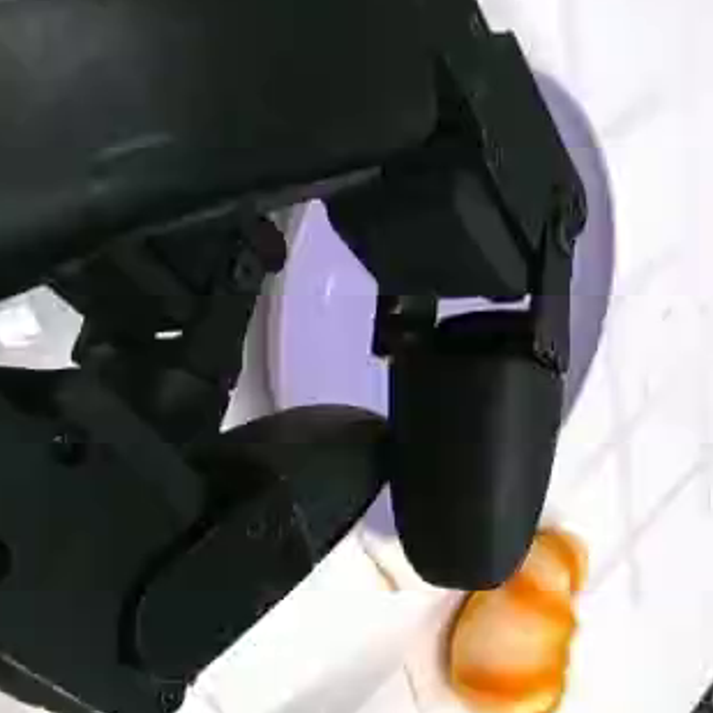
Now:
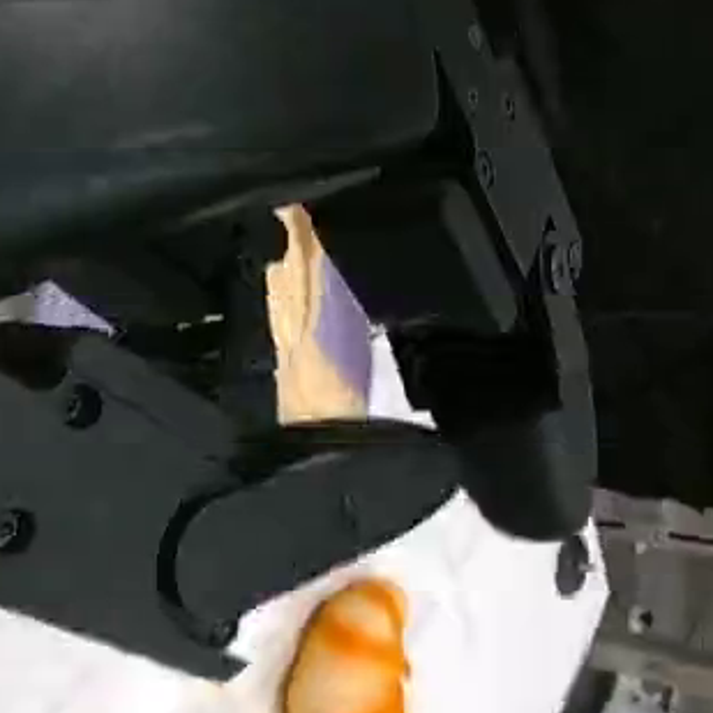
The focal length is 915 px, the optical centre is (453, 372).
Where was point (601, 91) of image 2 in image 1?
out of view
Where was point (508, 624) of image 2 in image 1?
[678, 596]
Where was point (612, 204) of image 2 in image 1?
out of view
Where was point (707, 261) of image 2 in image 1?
out of view
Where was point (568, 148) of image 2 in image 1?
out of view
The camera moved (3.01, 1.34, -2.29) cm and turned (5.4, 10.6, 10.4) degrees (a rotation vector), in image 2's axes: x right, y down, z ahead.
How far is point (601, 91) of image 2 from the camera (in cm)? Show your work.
Match in image 1: out of view, so can't triangulate
Depth by eye ≈ 90.3 cm
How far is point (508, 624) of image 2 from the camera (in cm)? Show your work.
Match in image 1: (678, 596)
Lens distortion: small
Corrected for the turn = (678, 596) rotated by (-5.4, -10.6, -10.4) degrees = (553, 651)
Parallax in x = 553 - 508 = 45 px
Pixels from centre = 553 - 453 = 100 px
Depth = (focal length · move right - pixels from centre · move ahead) / parallax = (915 · 3.01 - 100 · (-2.29)) / 45 = (2754.15 - (-229)) / 45 = 2983.15 / 45 = 66.3 cm
